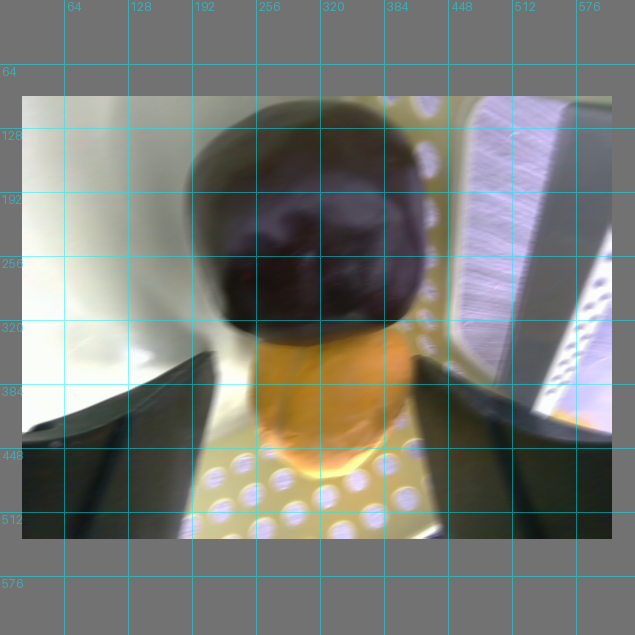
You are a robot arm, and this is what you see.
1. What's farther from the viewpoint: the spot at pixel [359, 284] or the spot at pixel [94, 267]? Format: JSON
{"value": "spot at pixel [94, 267]"}
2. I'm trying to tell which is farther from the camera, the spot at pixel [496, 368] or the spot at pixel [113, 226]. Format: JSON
{"value": "spot at pixel [496, 368]"}
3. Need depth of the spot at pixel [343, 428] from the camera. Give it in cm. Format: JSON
{"value_cm": 11.0}
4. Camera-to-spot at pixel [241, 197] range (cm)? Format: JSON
{"value_cm": 7.4}
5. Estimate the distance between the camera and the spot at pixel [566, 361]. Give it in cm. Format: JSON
{"value_cm": 8.6}
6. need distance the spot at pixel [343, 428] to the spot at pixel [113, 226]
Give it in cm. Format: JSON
{"value_cm": 9.0}
